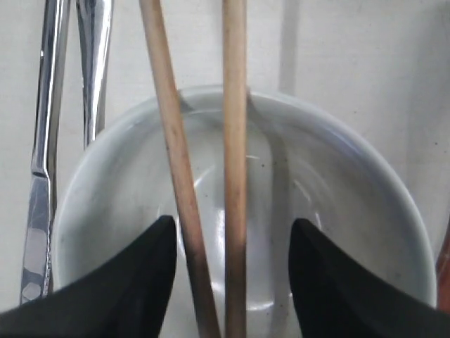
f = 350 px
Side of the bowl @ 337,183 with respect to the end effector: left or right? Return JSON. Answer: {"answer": "right"}
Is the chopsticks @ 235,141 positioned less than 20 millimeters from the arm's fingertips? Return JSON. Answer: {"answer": false}
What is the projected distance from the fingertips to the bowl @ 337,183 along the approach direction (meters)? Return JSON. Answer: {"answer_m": 0.025}
